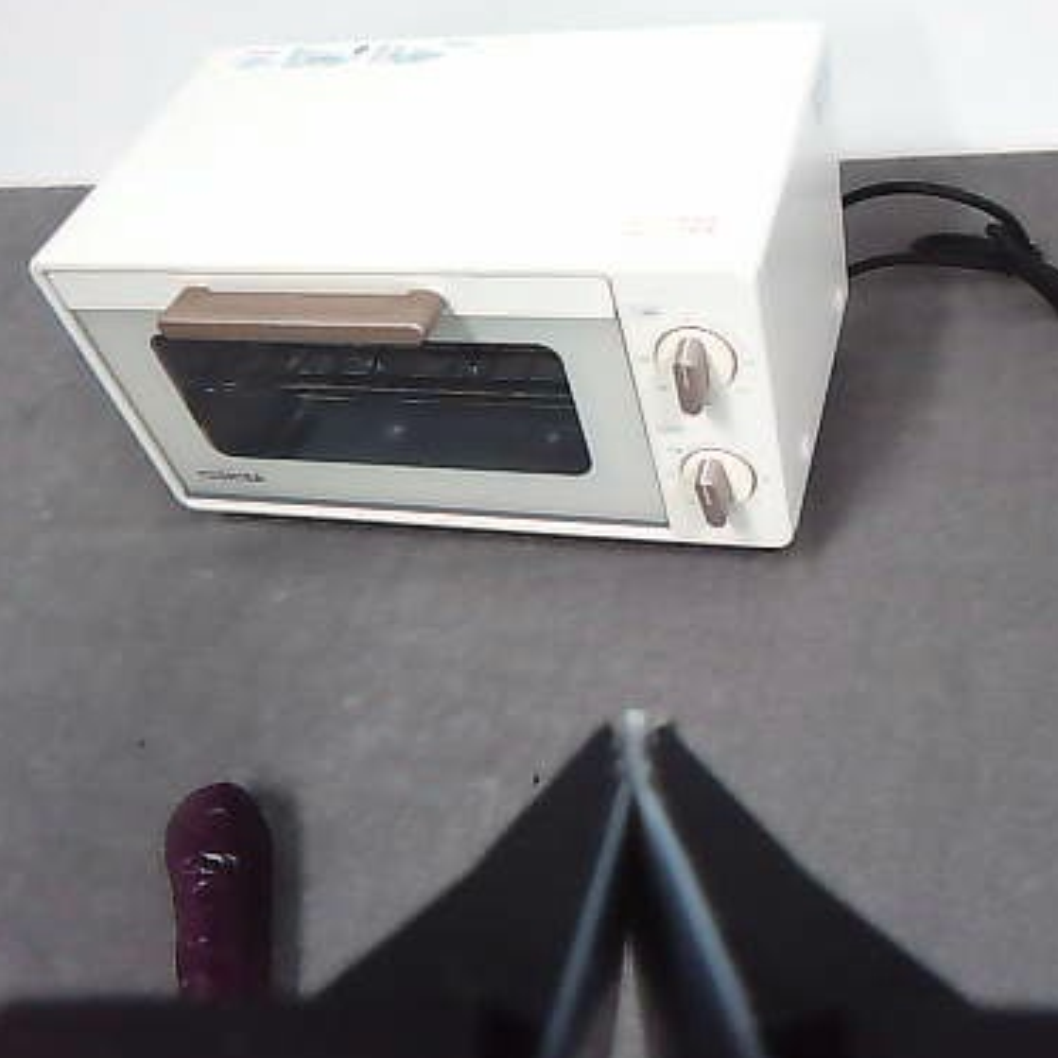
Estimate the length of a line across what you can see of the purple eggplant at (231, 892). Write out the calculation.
True size: about 4.1 cm
Endpoints: (174, 892), (270, 892)
Size in the image = 270 - 174 = 96 px
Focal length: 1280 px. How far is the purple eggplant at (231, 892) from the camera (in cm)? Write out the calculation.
Depth = focal length * true size / size in the image = 1280 * 4.1 / 96 = 54.7 cm
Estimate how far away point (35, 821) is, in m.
0.645
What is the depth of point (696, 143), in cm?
59.9
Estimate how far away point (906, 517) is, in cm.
68.8
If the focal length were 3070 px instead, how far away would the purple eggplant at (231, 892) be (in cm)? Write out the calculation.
Depth = focal length * true size / size in the image = 3070 * 4.1 / 96 = 131.1 cm
